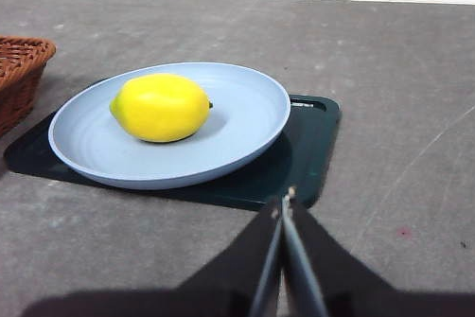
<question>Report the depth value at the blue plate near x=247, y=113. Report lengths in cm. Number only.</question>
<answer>39.5</answer>
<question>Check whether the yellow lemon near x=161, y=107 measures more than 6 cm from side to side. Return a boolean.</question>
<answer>True</answer>
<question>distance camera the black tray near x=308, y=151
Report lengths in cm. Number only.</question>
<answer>35.5</answer>
